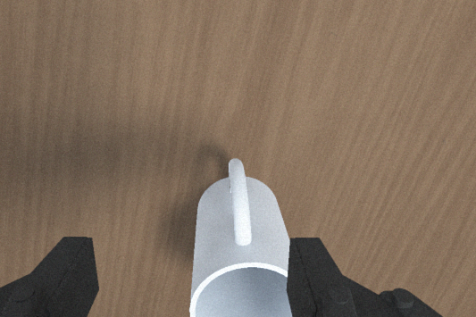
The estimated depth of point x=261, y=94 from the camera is 0.270 metres.
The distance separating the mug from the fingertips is 0.170 metres.
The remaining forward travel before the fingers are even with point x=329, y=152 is 0.175 metres.
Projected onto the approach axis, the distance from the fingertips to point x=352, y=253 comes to 0.177 metres.
